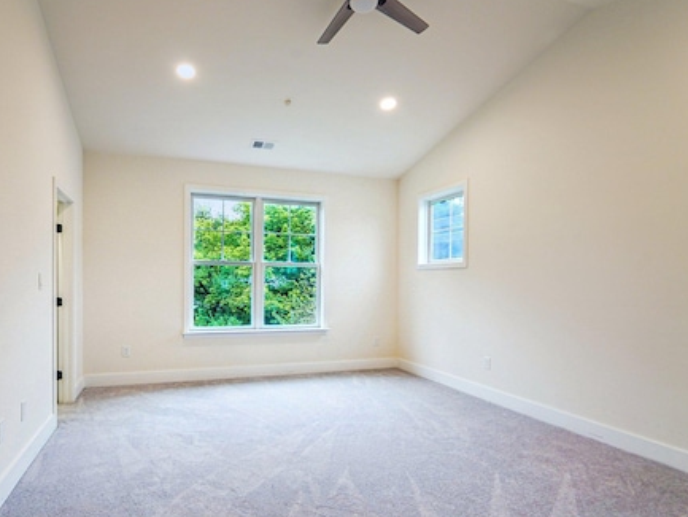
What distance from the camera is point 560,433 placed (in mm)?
3533

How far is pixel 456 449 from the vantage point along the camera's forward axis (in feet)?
10.2

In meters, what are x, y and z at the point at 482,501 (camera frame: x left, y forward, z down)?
(-0.74, 2.36, 1.33)

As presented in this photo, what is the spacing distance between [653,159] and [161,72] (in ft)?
12.4

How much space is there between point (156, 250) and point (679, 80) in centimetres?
470

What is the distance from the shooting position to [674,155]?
123 inches

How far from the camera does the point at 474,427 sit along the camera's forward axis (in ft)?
11.8

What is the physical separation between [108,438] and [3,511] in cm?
104

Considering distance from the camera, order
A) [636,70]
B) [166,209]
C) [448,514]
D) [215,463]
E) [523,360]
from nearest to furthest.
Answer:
[448,514] → [215,463] → [636,70] → [523,360] → [166,209]

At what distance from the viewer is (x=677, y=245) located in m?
3.07

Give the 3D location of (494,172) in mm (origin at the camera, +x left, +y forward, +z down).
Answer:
(-1448, 4507, -819)

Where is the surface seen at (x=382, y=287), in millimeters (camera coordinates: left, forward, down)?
(-490, 5956, 405)

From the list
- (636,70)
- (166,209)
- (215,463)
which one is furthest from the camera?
(166,209)

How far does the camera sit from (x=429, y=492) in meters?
2.44

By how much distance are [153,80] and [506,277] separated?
12.0 feet

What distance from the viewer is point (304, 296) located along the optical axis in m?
5.60

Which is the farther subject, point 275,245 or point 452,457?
point 275,245

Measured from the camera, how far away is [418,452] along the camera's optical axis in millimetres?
3028

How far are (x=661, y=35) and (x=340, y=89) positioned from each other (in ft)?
7.69

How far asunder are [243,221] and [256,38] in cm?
228

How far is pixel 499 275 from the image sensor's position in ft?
14.4

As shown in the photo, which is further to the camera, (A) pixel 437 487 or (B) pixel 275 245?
(B) pixel 275 245

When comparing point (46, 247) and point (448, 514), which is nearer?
point (448, 514)
